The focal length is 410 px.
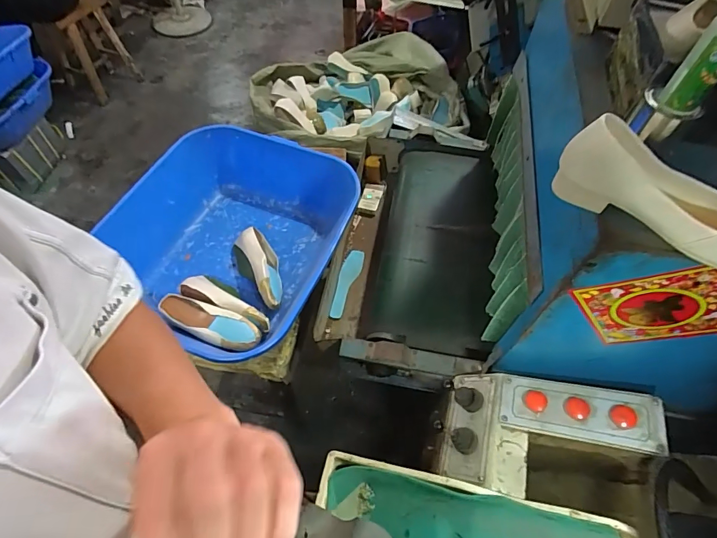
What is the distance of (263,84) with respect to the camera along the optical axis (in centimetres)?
191.9

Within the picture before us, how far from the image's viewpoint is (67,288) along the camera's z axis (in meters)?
0.338

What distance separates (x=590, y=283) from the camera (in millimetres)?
495

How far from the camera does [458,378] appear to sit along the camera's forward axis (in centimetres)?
78.5

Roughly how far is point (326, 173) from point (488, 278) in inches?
19.63

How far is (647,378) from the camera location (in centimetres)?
67.1

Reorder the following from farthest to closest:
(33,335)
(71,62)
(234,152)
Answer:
(71,62) → (234,152) → (33,335)

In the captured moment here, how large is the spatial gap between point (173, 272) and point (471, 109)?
1.297 m

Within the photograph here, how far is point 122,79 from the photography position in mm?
2295

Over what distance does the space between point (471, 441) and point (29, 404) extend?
62.1cm

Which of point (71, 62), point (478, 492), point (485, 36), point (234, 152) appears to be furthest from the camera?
point (71, 62)

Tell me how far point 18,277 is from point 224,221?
0.921 metres

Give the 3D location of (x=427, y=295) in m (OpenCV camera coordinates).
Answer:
(0.157, 0.060, 0.936)

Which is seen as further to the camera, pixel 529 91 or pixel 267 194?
pixel 267 194

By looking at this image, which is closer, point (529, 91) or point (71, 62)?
point (529, 91)

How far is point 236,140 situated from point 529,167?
2.473 feet

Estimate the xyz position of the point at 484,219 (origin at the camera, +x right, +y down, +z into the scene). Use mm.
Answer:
(310, -122, 1010)

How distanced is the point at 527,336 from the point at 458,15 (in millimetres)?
2011

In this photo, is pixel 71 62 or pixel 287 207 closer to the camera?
pixel 287 207

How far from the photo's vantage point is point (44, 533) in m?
0.219

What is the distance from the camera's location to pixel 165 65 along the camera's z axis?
240.6 cm

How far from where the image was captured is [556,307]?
555 millimetres

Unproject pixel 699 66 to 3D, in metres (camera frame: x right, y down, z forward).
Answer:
(0.339, -0.201, 0.408)
